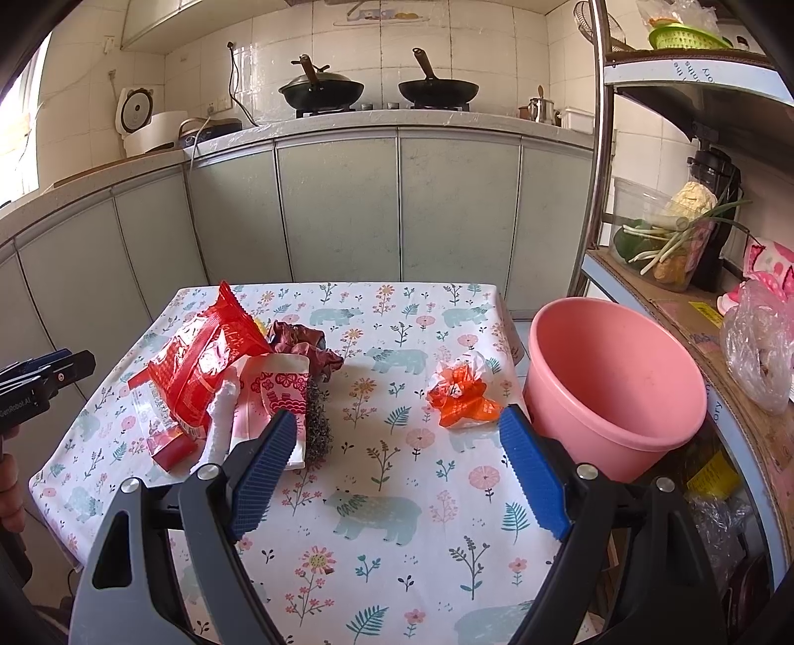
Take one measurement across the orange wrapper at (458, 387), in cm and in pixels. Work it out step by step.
Real size ≈ 5.3 cm
Edge pixels: (450, 365), (472, 425)
Apparent size = √((472 - 450)² + (425 - 365)²) = 64 px
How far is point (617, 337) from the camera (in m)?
0.33
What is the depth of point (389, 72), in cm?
106.7
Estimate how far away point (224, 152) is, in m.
0.78
